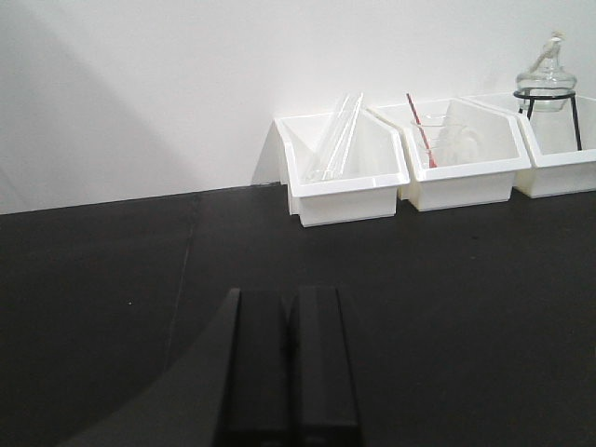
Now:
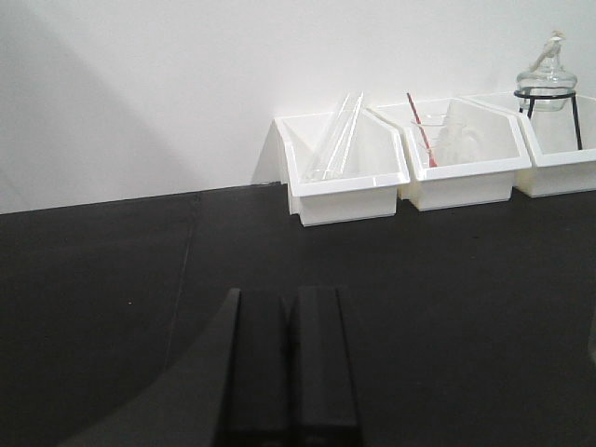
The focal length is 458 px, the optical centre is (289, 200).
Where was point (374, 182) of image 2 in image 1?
[374, 183]
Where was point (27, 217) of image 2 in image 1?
[27, 217]
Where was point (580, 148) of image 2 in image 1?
[580, 149]
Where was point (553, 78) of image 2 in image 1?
[553, 79]
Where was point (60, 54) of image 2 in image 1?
[60, 55]
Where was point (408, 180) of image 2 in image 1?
[408, 180]
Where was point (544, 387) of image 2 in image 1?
[543, 387]
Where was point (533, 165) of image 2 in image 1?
[532, 165]
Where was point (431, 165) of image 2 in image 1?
[431, 165]
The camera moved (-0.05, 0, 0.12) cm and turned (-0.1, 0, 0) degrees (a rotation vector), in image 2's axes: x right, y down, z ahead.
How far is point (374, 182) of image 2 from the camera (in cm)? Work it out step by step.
Match in image 1: (374, 183)
Lens distortion: small
Corrected for the turn = (374, 183) rotated by (0.1, 0, 0) degrees = (374, 182)
Shift in x = 374 - 374 = 0 px, too small to triangulate
Estimated depth ≈ 59.4 cm
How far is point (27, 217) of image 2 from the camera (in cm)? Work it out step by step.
Match in image 1: (27, 217)
Lens distortion: small
Corrected for the turn = (27, 217) rotated by (0.1, 0, 0) degrees = (27, 216)
Shift in y = 216 - 217 = -1 px, too small to triangulate
Estimated depth ≈ 76.8 cm
